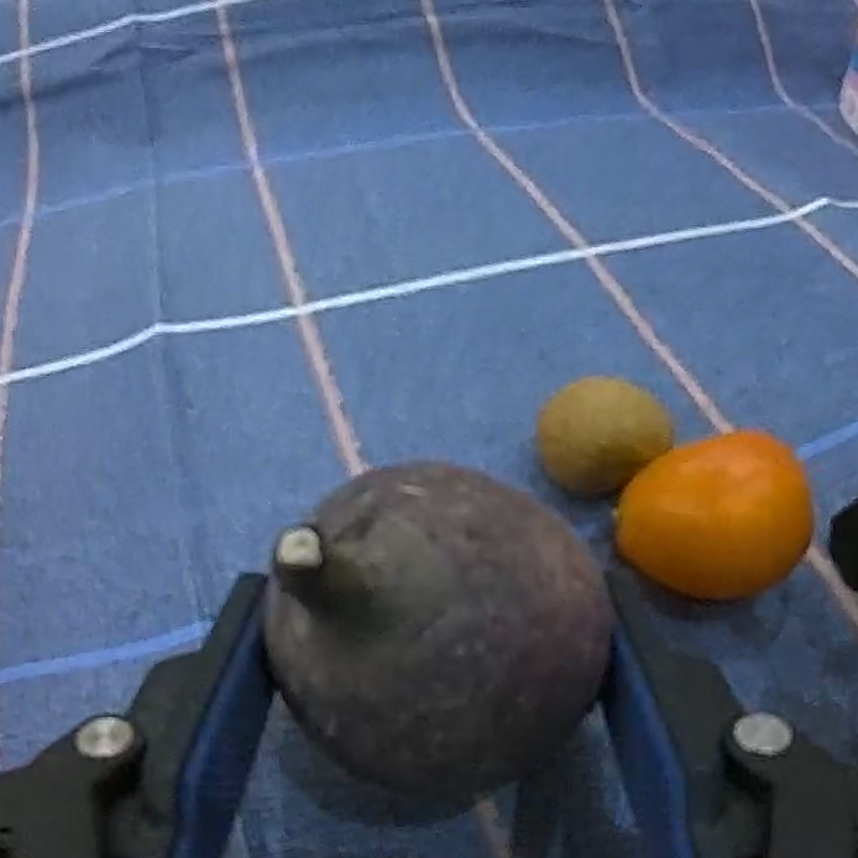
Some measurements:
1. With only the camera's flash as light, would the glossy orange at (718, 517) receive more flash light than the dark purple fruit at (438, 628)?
no
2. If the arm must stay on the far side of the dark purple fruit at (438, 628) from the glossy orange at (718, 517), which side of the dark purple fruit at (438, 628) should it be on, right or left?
left
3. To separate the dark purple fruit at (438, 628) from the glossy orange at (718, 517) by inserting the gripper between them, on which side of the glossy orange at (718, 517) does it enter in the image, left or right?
left
